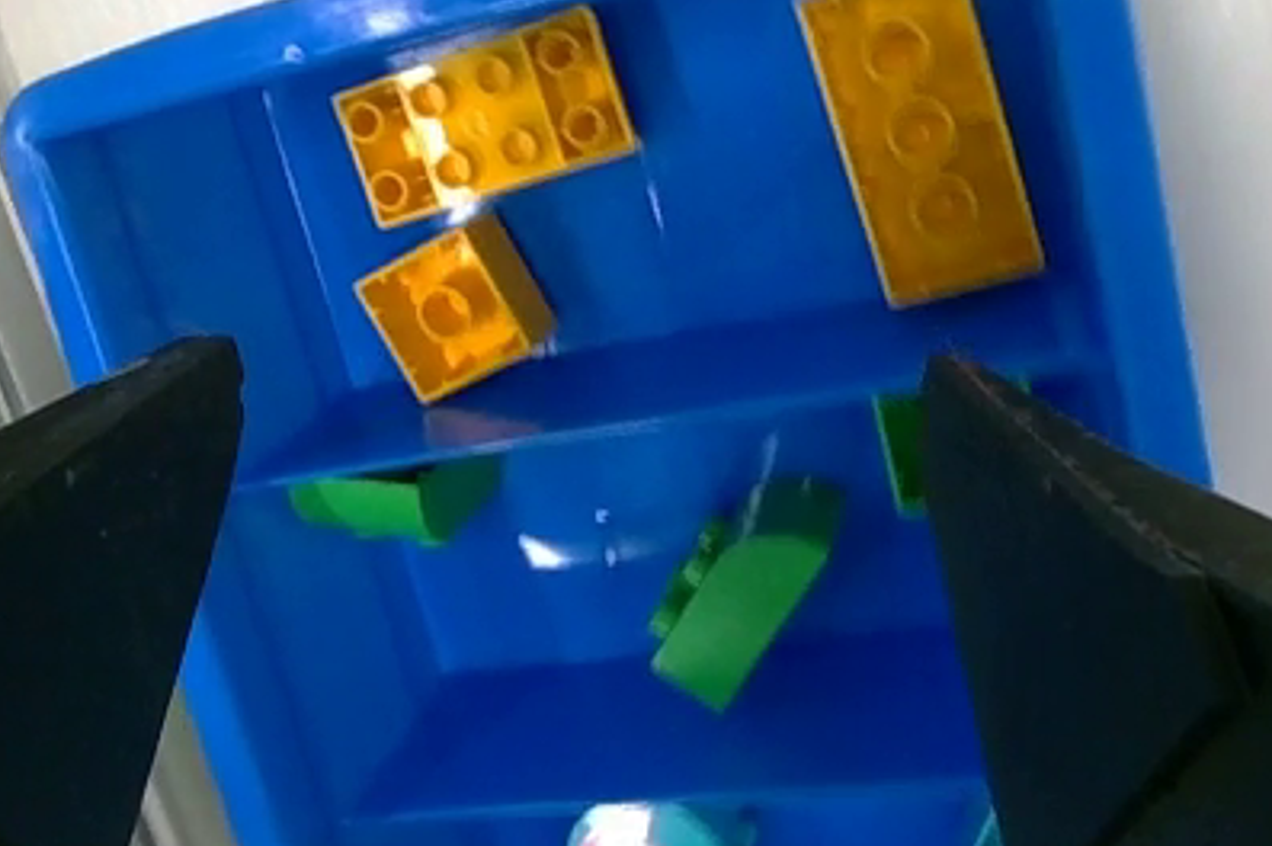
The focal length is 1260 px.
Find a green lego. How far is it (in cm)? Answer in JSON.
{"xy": [754, 565], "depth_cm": 26.9}
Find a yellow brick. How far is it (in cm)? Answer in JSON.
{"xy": [895, 43], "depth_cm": 24.6}
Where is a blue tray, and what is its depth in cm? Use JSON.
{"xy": [411, 709], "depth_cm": 31.7}
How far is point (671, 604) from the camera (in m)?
0.289
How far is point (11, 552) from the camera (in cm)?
9.6
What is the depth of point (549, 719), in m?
0.300
